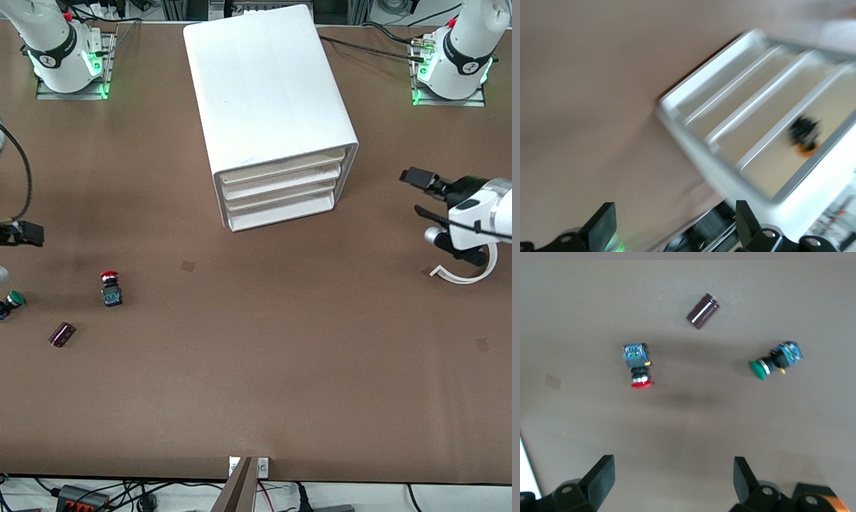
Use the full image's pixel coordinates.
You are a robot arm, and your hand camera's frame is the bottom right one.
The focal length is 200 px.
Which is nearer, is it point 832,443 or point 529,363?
point 529,363

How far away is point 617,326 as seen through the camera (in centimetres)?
35.8

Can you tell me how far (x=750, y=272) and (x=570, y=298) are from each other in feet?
0.998

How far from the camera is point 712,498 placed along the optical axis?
1.553ft

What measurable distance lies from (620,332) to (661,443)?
23.6cm

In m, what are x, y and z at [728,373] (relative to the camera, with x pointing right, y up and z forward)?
(0.073, 0.025, 0.379)

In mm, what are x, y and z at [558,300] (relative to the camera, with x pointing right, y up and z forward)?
(-226, 149, 346)

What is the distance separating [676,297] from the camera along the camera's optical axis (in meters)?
0.340

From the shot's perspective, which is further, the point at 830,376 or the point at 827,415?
the point at 827,415

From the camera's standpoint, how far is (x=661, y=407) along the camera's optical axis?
1.328 ft

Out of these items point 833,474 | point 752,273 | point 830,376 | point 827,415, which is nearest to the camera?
point 752,273

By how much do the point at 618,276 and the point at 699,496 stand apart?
0.482 m

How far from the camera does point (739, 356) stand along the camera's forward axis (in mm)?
368

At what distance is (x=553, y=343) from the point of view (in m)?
0.370

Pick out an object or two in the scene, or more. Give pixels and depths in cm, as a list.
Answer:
- green button [775, 360]: 34.6 cm
- dark cylinder [703, 311]: 32.1 cm

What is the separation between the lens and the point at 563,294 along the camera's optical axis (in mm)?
343

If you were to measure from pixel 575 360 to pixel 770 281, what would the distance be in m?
0.371

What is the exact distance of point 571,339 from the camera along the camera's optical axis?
0.367 meters
